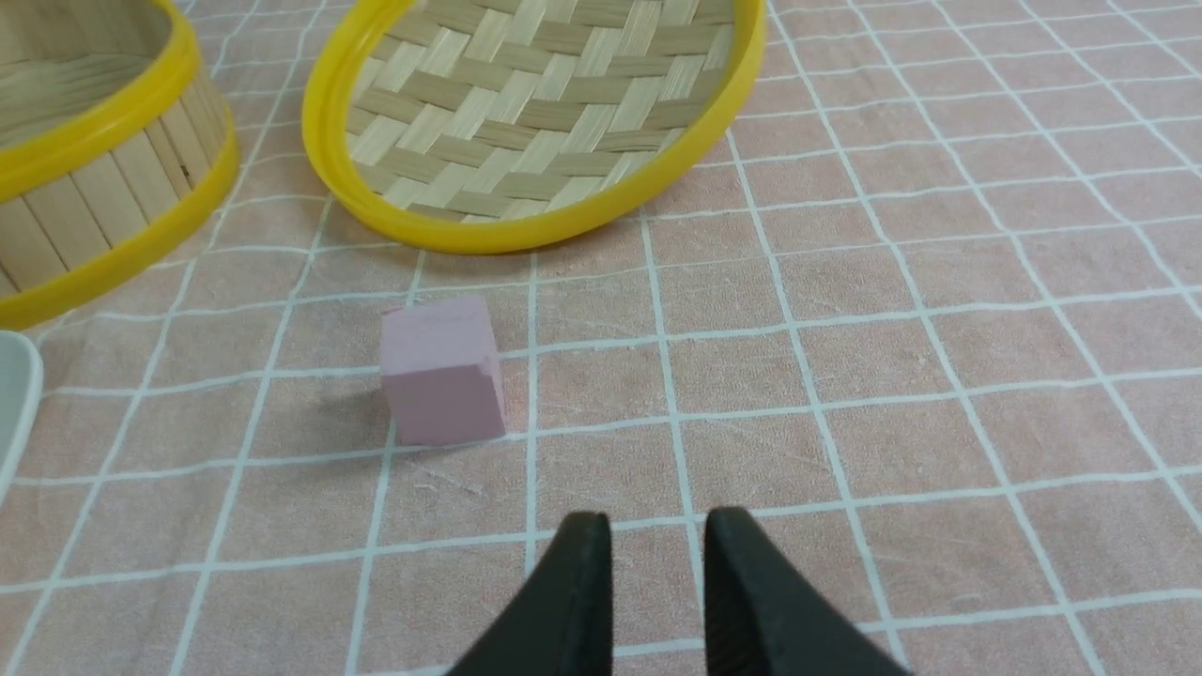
### To be placed on the pink cube at 439,362, does the woven lid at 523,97 have to go down or up in the frame?
Down.

### In this wrist-camera image, is the pink cube at 439,362 closer to the camera than the woven lid or farther from it?
Closer.

### Fingers open to 0.016m. Is the pink cube at 439,362 narrow enough for them?
No.

